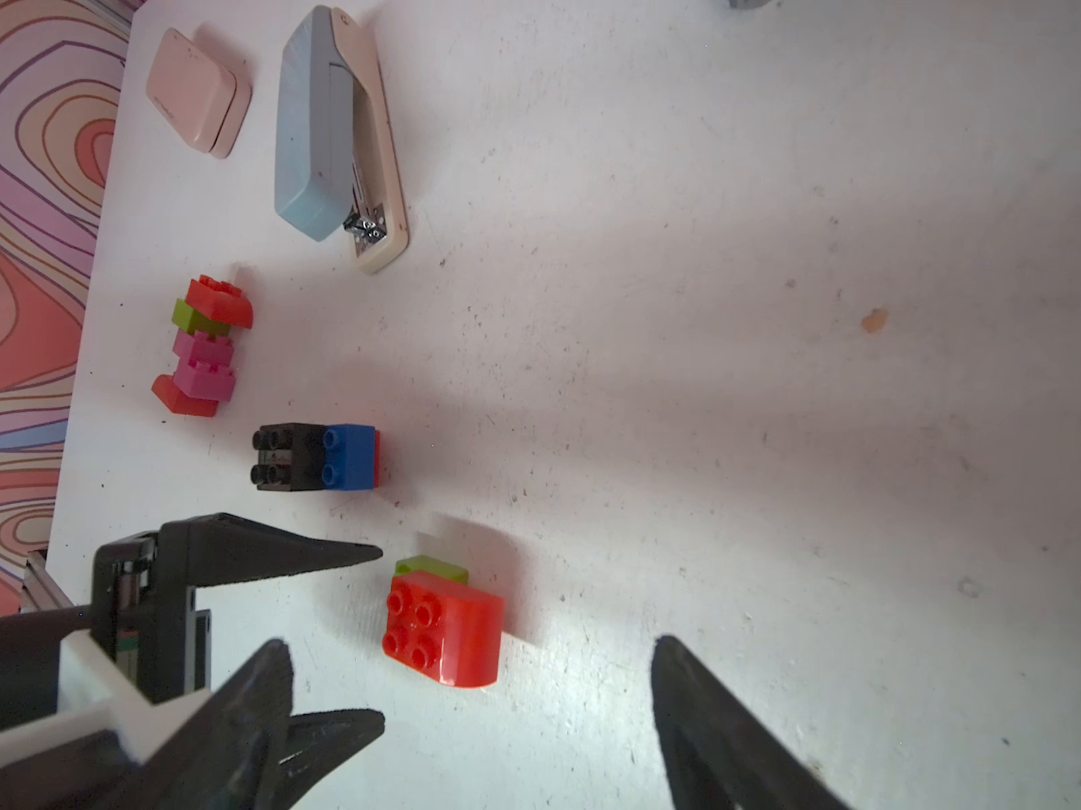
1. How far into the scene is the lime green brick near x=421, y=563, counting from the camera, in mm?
About 234mm
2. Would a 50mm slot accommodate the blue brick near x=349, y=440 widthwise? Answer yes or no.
Yes
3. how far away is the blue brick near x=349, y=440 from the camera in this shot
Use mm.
About 233mm
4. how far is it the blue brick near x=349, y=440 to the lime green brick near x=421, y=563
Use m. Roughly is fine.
About 0.07m
